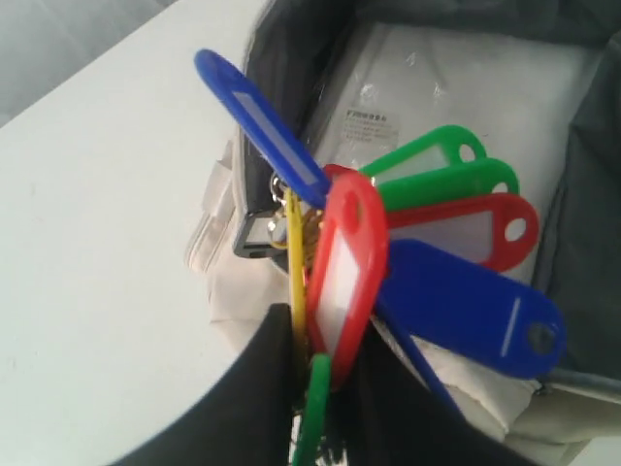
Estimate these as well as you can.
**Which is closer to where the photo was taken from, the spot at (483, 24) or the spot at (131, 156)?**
The spot at (483, 24)

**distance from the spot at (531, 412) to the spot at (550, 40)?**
26.3 cm

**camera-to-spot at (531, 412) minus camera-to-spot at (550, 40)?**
-6.5 cm

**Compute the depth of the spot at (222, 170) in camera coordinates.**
37.1 cm

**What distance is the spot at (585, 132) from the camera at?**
34.9 cm

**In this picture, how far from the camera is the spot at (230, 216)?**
35.6 cm

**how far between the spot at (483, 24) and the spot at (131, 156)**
40.7 cm

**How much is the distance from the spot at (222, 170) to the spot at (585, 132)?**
26.9 cm

